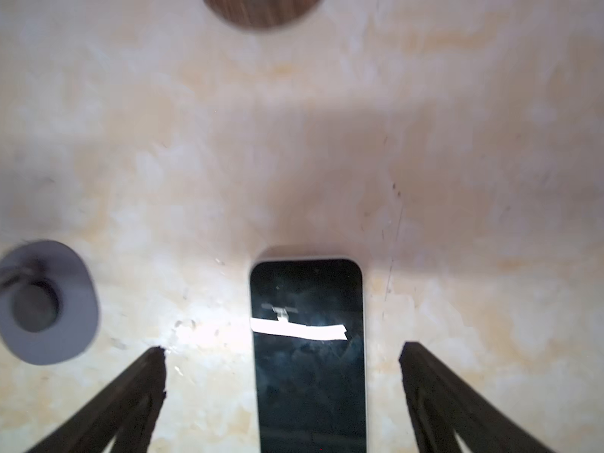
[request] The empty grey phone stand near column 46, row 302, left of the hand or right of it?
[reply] Left!
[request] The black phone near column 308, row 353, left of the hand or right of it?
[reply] Right!
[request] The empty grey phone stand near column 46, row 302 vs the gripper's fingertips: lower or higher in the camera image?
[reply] The empty grey phone stand near column 46, row 302 is higher in the camera image.
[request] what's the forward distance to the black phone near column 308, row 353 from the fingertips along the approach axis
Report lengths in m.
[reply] That'd be 0.050 meters.
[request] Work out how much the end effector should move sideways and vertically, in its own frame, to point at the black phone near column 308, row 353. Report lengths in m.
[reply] To line the gripper up with the black phone near column 308, row 353 in its own frame, it should move 0.018 meters to the right and 0.059 meters down.
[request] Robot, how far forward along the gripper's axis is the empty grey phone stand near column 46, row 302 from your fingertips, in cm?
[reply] Still 7.1 centimeters.
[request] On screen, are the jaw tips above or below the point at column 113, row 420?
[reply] The jaw tips appear above the point at column 113, row 420 in the photo.
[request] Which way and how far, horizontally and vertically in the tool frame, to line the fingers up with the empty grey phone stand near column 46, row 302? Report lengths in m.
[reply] Move 0.161 meters to the left and 0.037 meters down.
